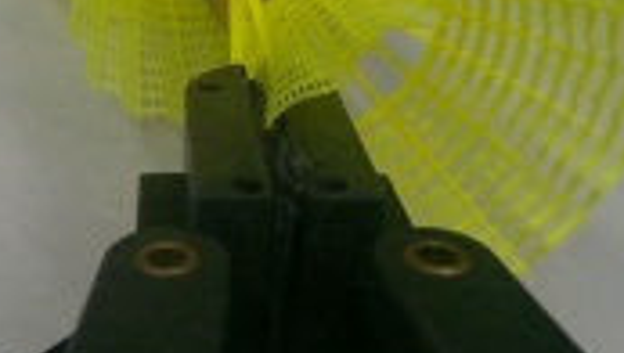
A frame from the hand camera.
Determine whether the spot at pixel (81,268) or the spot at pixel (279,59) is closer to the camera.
the spot at pixel (279,59)

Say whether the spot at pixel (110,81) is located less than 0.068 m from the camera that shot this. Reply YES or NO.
NO

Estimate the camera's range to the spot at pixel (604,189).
0.146 m

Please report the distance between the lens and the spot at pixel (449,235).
0.078 m

